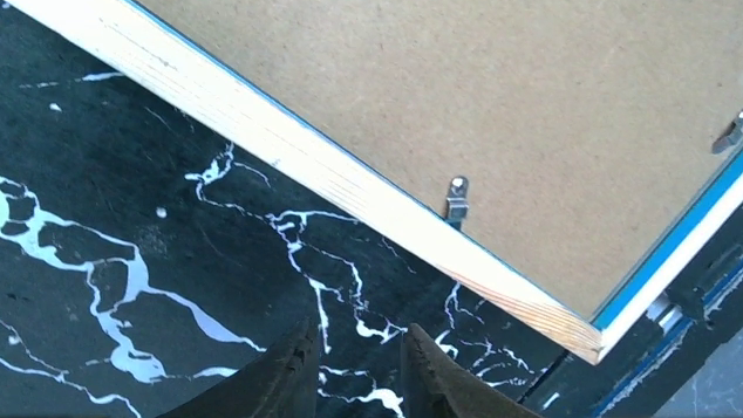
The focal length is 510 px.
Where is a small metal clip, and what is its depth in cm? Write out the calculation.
Pixel: (456, 213)
Edges: (455, 227), (460, 176)
Apparent size = sqrt((460 - 455)^2 + (227 - 176)^2) = 51 px
Actual size ≈ 1.9 cm
Depth = focal length * actual size / apparent size = 510 * 1.9 / 51 = 19.0 cm
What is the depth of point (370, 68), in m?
0.15
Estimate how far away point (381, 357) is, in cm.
22.0
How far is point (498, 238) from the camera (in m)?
0.20
